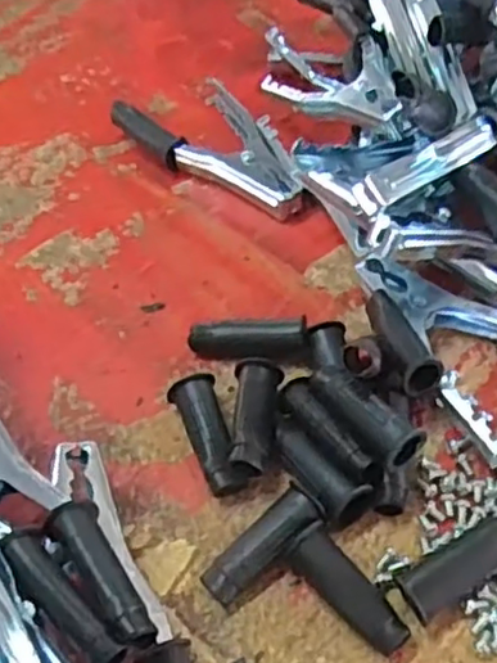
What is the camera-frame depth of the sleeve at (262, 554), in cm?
35.8
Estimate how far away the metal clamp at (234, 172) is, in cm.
52.8
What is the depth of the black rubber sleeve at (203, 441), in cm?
39.4
